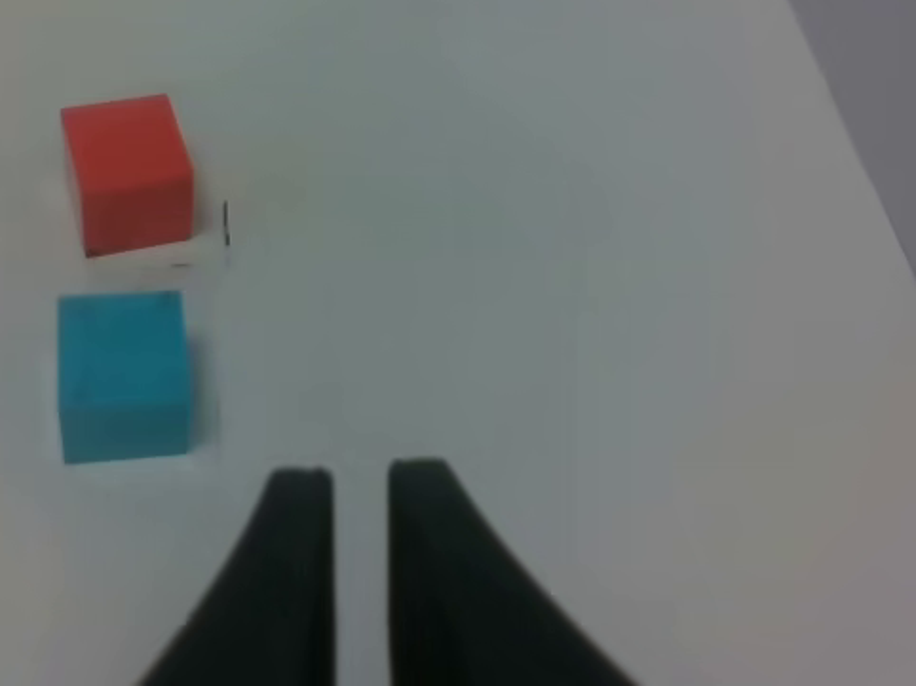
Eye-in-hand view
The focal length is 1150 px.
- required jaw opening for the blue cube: 4.0 cm
